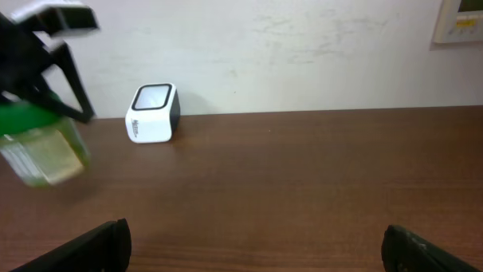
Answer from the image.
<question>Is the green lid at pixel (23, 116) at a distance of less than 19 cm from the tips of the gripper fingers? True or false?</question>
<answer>false</answer>
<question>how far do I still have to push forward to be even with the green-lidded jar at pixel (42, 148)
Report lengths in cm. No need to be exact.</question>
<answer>About 16 cm along the axis.</answer>
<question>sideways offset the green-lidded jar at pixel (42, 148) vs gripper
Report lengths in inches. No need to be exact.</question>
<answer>Close to 8 in left.</answer>
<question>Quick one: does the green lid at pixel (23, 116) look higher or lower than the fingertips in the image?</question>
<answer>In the image, the green lid at pixel (23, 116) appears higher than the fingertips.</answer>
